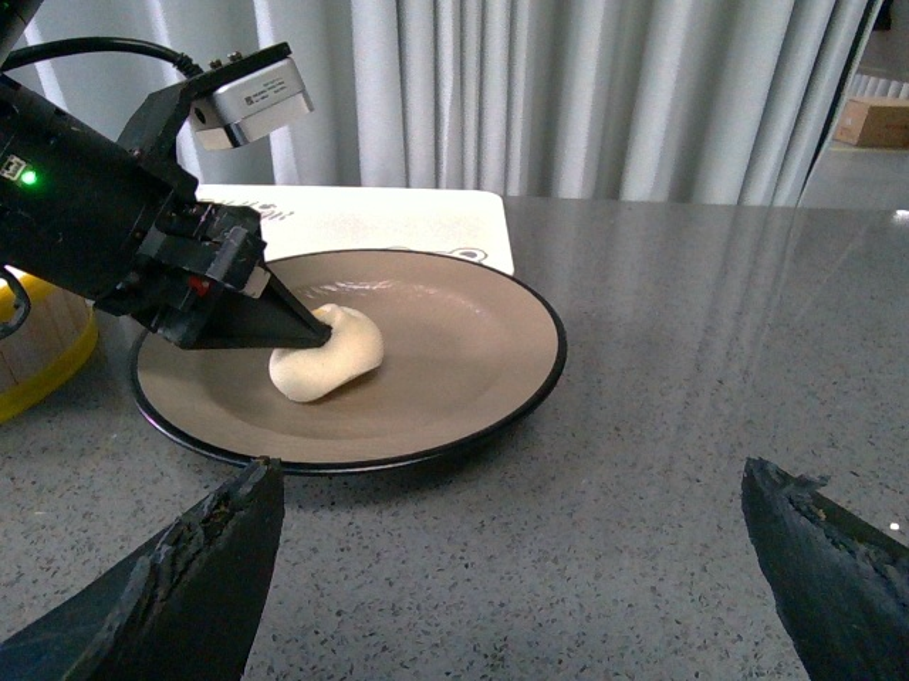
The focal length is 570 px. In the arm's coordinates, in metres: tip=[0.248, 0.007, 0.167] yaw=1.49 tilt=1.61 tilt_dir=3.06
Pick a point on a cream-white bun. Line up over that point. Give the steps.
Cream-white bun: at (307, 375)
Spot straight below the gripper: below the image
Gap right in the image: about -0.083 m
Gap up in the image: about 0.163 m
Image right, in the arm's axes = (cos(yaw), sin(yaw)) = (cos(1.49), sin(1.49)) = (0.081, 0.997)
Image up, in the arm's axes = (-sin(yaw), cos(yaw)) = (-0.997, 0.081)
Move = gap right * image right + gap up * image up = -0.083 * (0.081, 0.997) + 0.163 * (-0.997, 0.081) = (-0.169, -0.070) m
New position = tip + move = (0.248, 0.007) + (-0.169, -0.070) = (0.079, -0.063) m
Distance to move = sqrt((-0.169)^2 + (-0.070)^2) = 0.183 m
Lined up to begin with (within 0.02 m)? 0.183 >= 0.02, so no
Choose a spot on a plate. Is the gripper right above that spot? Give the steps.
Plate: at (475, 341)
Spot straight below the gripper: below the image
Gap right in the image: about 0.001 m
Gap up in the image: about 0.224 m
Image right, in the arm's axes = (cos(yaw), sin(yaw)) = (cos(1.49), sin(1.49)) = (0.081, 0.997)
Image up, in the arm's axes = (-sin(yaw), cos(yaw)) = (-0.997, 0.081)
Move = gap right * image right + gap up * image up = 0.001 * (0.081, 0.997) + 0.224 * (-0.997, 0.081) = (-0.223, 0.019) m
New position = tip + move = (0.248, 0.007) + (-0.223, 0.019) = (0.025, 0.026) m
Distance to move = sqrt((-0.223)^2 + 0.019^2) = 0.224 m
Lined up (within 0.02 m)? 0.224 >= 0.02, so no
